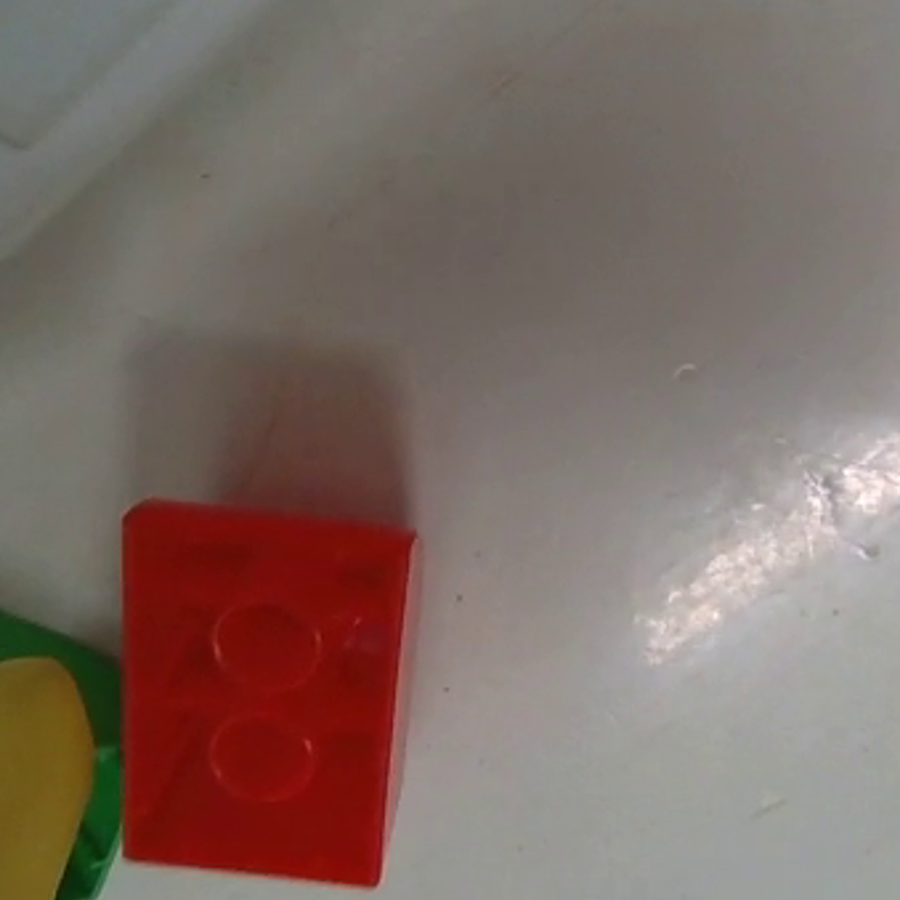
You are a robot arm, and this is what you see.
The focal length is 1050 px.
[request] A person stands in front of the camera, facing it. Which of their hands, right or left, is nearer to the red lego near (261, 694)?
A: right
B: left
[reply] A
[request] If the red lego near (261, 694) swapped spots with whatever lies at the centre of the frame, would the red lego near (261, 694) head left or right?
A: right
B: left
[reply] A
